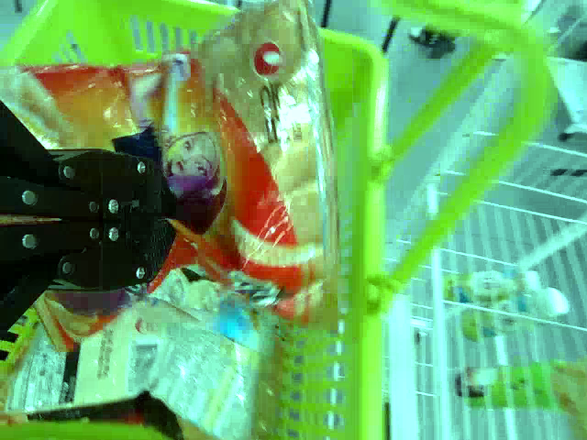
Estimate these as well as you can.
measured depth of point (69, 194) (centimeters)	10.9
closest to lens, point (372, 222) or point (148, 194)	point (148, 194)
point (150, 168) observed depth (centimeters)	14.5
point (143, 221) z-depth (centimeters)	14.1
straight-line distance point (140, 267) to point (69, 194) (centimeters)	4.1
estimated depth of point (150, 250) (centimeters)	14.5
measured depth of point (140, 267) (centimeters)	13.9
